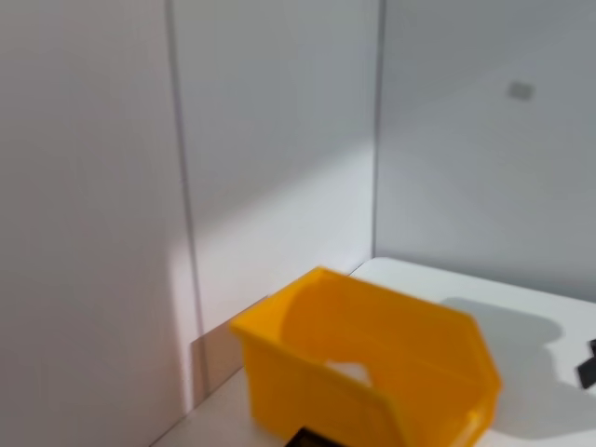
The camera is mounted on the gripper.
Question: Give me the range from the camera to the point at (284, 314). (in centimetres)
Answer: around 58.7 centimetres

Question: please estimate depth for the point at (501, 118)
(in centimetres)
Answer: around 75.5 centimetres

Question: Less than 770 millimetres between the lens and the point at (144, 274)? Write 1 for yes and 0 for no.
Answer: 1

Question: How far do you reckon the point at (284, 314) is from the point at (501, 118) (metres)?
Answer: around 0.405 metres

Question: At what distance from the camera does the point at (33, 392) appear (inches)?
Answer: around 17.3 inches

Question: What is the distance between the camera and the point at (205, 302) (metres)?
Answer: around 0.590 metres

